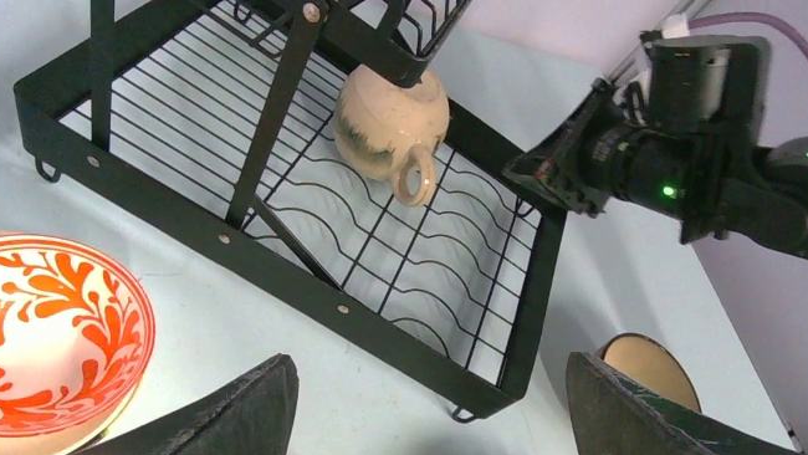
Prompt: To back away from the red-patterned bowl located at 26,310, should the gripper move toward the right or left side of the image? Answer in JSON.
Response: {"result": "right"}

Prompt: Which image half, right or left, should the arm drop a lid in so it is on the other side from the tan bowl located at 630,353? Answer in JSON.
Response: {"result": "left"}

